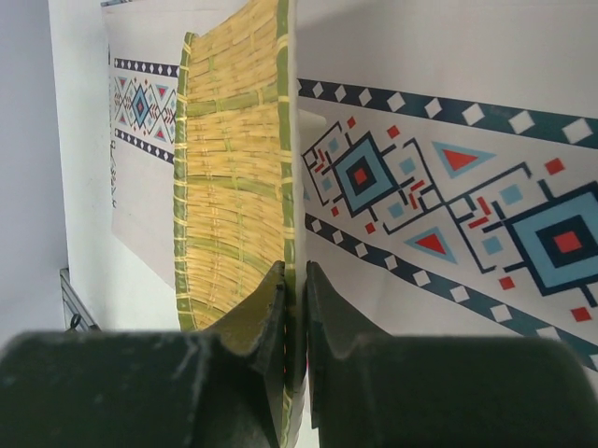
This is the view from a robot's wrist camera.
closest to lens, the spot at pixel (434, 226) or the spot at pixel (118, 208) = spot at pixel (434, 226)
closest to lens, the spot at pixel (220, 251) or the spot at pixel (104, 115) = spot at pixel (220, 251)
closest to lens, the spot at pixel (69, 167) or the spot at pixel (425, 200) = spot at pixel (425, 200)
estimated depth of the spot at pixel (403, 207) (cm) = 18
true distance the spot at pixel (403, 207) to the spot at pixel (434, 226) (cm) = 2
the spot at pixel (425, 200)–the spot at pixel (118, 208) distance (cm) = 42
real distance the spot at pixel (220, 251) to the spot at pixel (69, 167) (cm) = 53
